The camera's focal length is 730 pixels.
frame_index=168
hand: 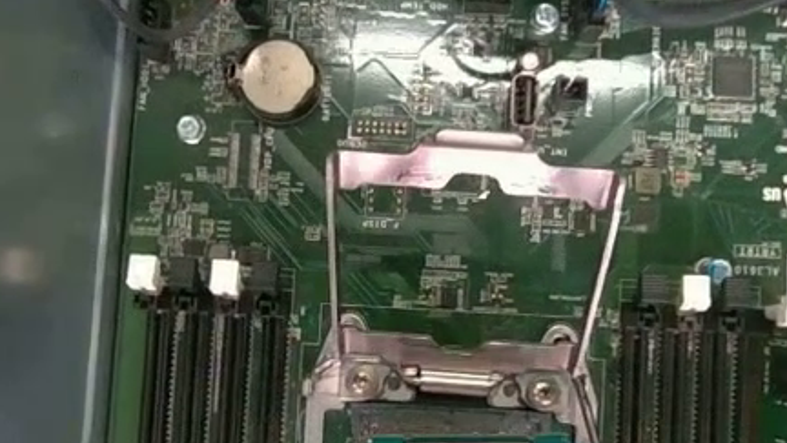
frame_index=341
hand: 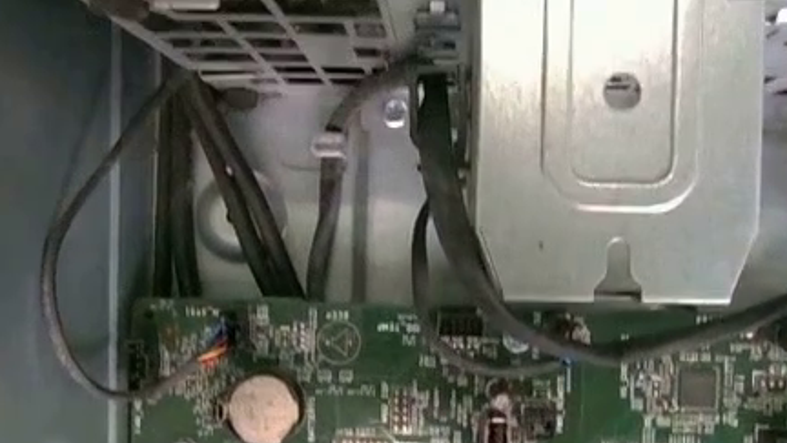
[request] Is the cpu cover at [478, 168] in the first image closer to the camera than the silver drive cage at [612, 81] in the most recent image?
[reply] No.
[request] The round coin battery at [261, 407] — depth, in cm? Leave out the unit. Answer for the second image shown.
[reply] 20.1
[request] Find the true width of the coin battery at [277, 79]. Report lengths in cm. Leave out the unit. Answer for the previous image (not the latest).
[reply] 2.2
